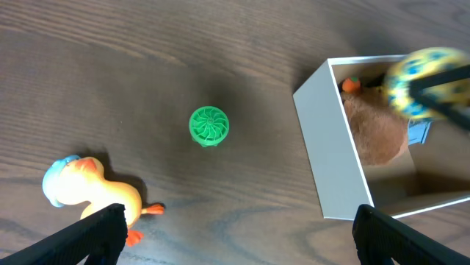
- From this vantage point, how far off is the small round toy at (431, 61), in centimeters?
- About 21.4 cm.
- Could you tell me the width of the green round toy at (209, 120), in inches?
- About 2.0 in across.
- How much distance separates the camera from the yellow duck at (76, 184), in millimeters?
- I'd estimate 241 mm.
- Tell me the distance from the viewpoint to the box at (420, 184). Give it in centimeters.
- 37.3 cm, roughly.
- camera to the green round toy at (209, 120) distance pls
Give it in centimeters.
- The green round toy at (209, 120) sits about 30.4 cm away.
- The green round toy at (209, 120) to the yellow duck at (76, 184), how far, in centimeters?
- Looks like 15.9 cm.
